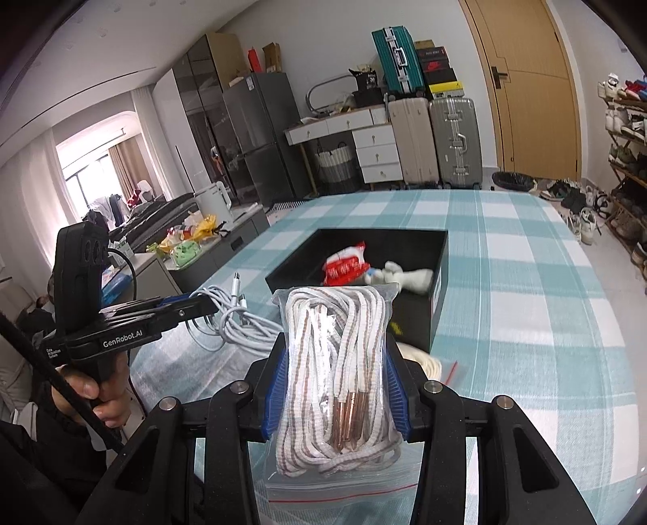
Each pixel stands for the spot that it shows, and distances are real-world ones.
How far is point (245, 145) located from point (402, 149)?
1.61m

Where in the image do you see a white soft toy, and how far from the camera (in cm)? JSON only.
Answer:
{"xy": [404, 277], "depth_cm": 29.0}

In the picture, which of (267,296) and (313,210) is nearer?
(267,296)

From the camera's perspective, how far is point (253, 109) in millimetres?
1875

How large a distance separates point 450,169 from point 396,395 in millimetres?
1941

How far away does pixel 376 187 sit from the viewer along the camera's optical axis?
203.7 cm

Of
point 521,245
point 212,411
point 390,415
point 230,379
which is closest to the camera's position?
point 212,411

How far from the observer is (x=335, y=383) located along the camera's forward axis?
0.336ft

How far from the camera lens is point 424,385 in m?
0.08

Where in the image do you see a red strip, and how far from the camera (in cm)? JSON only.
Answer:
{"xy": [451, 372], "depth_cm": 19.7}

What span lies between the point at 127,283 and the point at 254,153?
2091 millimetres

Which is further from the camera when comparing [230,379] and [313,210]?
[313,210]

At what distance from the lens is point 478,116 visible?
60.84 inches

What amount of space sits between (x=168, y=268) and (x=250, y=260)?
68.9 cm

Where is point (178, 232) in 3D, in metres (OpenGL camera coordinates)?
(-0.750, 0.227, -1.005)

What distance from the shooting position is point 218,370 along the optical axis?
268 millimetres

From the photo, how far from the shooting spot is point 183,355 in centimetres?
30.2

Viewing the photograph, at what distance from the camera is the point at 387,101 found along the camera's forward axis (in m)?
1.51

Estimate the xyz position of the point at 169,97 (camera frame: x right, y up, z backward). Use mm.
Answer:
(-2199, 2427, -2037)
